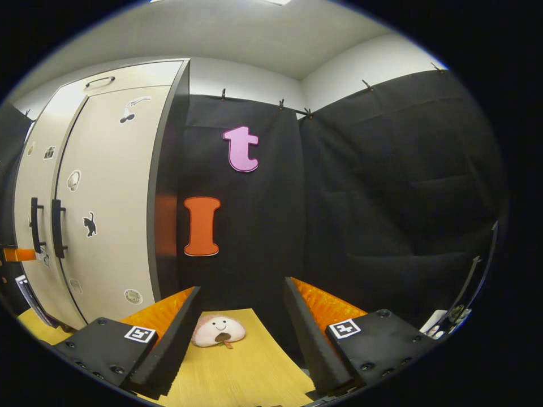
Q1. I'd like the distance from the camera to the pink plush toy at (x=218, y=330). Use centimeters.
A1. ~48.0 cm

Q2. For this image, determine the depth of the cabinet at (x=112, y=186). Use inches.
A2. ~9.9 in

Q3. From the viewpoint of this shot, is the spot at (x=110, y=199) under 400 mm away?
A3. Yes

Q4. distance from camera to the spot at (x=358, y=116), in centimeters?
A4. ~87.4 cm

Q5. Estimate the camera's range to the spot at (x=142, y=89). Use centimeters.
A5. ~27.2 cm

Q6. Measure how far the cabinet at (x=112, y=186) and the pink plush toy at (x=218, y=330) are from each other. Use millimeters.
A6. ~631 mm

